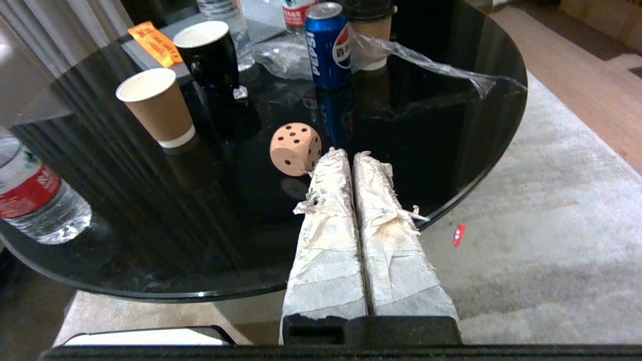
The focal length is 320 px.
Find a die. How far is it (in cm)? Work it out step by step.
Position in the image: (296, 148)
Edge pixels: (295, 122), (295, 176)
Apparent span = 176 - 122 = 54 px
Actual span ≈ 7.0 cm
Distance = focal length × actual span / apparent span = 320 × 7.0 / 54 = 41.5 cm
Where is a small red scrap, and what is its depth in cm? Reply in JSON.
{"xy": [458, 234], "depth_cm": 82.0}
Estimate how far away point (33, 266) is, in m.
0.382
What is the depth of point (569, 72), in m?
1.214
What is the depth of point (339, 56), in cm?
50.9
